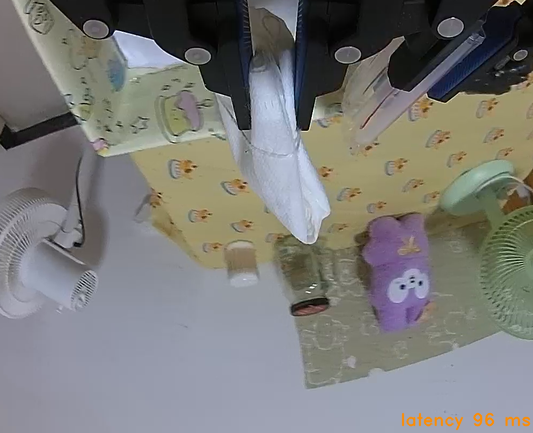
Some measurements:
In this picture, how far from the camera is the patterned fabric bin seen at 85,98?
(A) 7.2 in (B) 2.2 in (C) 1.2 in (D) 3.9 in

A

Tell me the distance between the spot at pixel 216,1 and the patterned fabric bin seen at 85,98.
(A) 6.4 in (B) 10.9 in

A

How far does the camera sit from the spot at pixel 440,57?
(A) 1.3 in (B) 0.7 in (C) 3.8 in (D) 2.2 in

C

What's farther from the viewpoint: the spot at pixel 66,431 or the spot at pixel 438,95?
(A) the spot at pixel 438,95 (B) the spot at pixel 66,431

B

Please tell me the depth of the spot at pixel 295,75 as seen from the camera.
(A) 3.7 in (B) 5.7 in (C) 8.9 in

A

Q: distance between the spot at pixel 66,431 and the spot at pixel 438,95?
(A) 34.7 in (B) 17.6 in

A

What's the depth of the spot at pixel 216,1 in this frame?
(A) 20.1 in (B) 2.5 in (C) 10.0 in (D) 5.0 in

B

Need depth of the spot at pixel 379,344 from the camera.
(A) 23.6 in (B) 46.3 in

A

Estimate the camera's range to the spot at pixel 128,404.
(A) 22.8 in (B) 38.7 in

A

